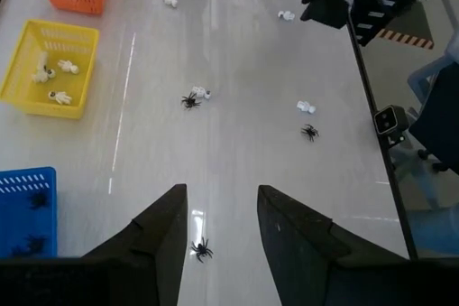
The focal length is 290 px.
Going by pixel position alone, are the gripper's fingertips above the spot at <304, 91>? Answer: no
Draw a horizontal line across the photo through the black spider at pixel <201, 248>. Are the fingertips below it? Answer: no
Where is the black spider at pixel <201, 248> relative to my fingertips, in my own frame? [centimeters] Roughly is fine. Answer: left: 1 cm; down: 23 cm; forward: 25 cm
